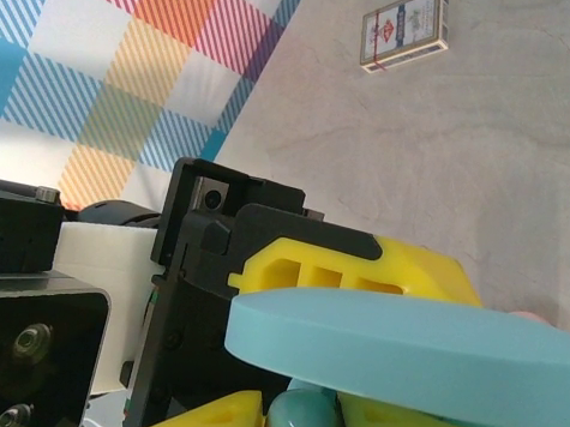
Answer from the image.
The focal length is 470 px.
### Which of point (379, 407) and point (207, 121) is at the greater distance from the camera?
Point (207, 121)

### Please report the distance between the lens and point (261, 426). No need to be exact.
About 82 mm

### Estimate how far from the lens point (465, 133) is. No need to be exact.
About 418 mm

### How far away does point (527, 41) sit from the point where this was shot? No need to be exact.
About 397 mm

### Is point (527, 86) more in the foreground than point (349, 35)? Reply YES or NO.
YES

